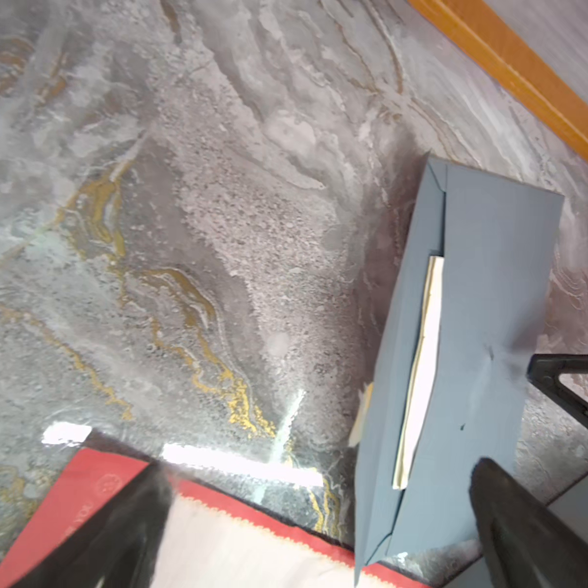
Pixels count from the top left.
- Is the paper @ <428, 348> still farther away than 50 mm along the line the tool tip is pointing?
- Yep
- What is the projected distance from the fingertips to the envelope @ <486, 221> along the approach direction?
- 12.6 cm more.
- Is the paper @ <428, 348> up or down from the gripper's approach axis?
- To aim directly at the paper @ <428, 348>, the end effector must shift, in its own frame, down.
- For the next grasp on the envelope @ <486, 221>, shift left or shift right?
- I'm going with right.
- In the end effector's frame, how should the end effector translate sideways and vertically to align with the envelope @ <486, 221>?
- It's 9.7 cm right and 3.4 cm up in the gripper's frame.
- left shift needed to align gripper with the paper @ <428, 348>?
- Nope
